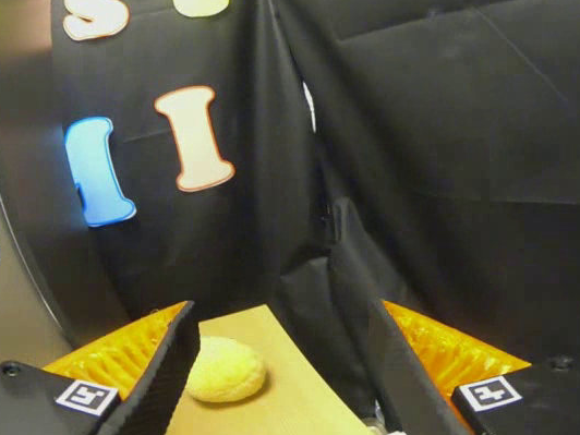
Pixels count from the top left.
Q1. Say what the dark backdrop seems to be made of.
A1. Black fabric or plastic sheeting

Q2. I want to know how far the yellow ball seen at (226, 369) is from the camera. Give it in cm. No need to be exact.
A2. That's 57 centimeters.

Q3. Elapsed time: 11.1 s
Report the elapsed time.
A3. 11.1 s

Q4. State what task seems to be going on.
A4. A gripper seems to be approaching a rounded yellow object to pick it up.

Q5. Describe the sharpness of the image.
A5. Slightly soft and grainy

